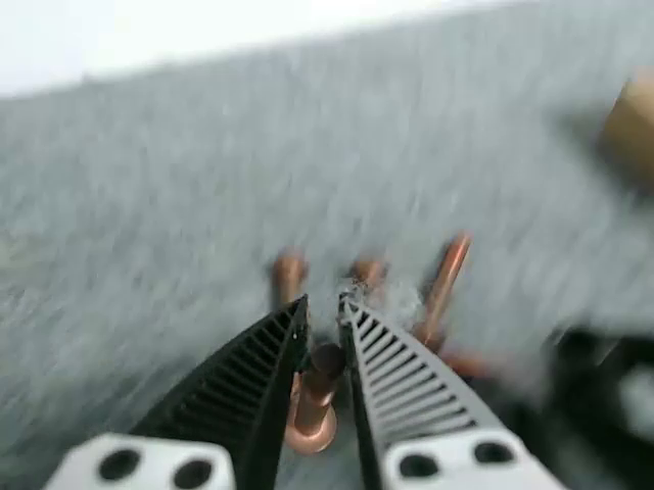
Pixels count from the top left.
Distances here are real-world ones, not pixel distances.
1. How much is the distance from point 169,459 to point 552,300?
229 millimeters.
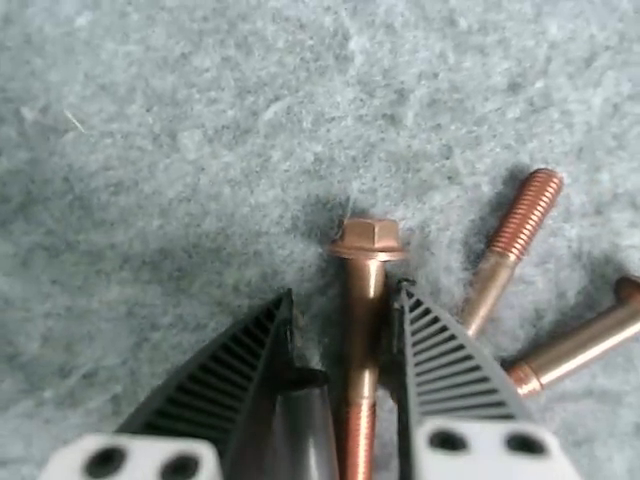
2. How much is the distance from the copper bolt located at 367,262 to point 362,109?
39 millimeters.
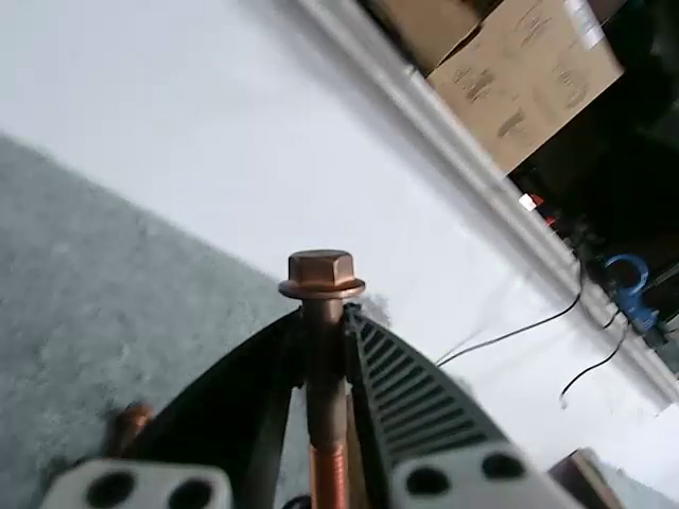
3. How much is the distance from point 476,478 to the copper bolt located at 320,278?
61 millimeters.
